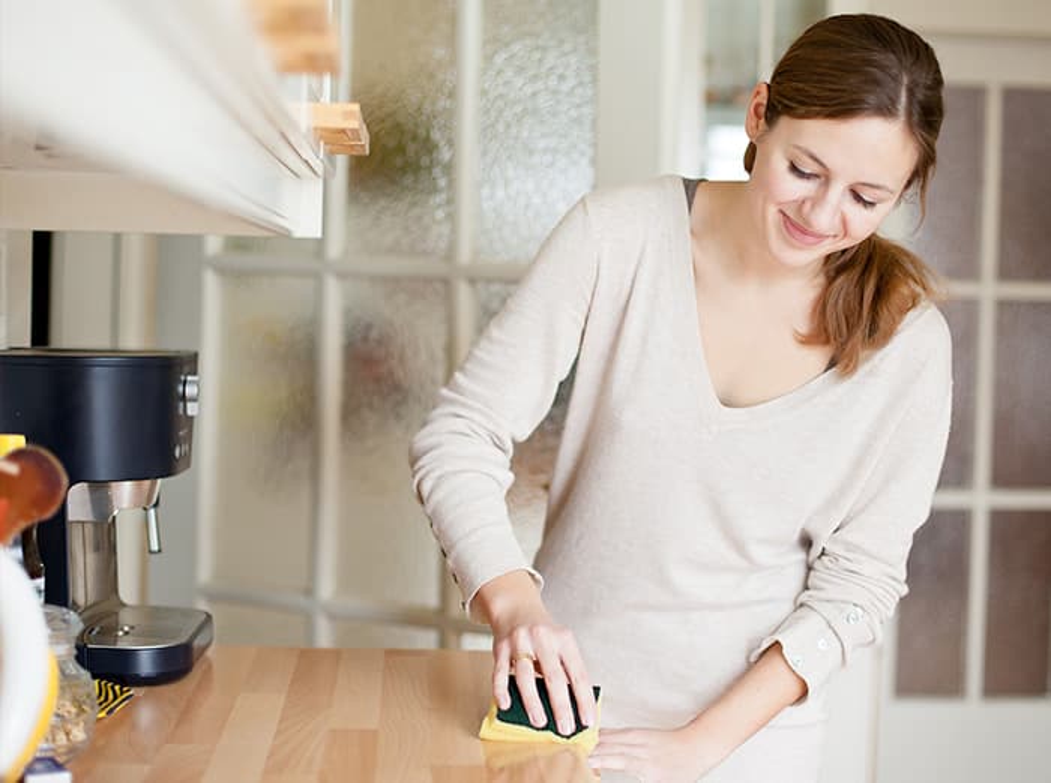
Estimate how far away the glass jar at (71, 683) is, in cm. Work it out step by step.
Edges: (71, 610), (68, 762)
True size ≈ 11.9 cm
Size in the image = √((71 − 68)² + (762 − 610)²) = 152 px
Focal length ≈ 1400 px
Distance from the camera = focal length × true size / size in the image = 1400 × 11.9 / 152 = 109.6 cm
